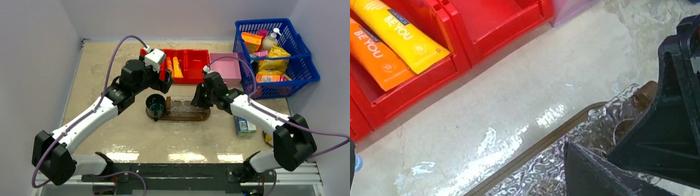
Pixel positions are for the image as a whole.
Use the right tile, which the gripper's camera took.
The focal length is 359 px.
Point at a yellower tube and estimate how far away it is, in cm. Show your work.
Position in the image: (396, 27)
Endpoints: (383, 40), (401, 16)
Size in the image = sqrt((401 - 383)^2 + (40 - 16)^2) = 30 px
Physical size: about 3.4 cm
Distance from the camera = focal length * physical size / size in the image = 359 * 3.4 / 30 = 40.7 cm
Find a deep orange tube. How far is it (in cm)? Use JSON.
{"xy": [357, 46], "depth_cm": 37.4}
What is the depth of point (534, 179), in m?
0.284
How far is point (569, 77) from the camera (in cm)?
42.5
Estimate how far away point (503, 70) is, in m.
0.423
